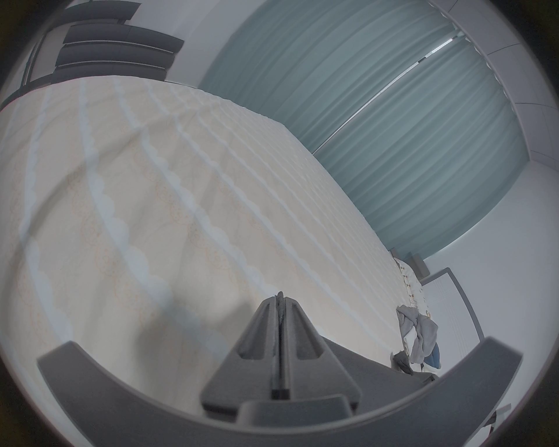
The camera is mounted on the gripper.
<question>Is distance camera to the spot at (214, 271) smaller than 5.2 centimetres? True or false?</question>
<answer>False</answer>
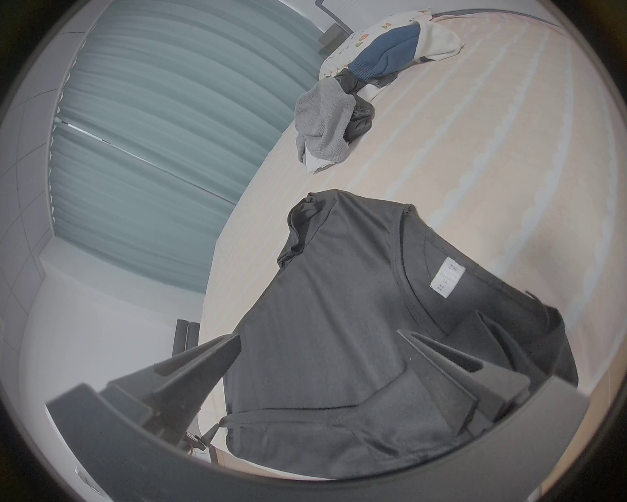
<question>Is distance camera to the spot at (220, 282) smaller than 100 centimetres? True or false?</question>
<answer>True</answer>
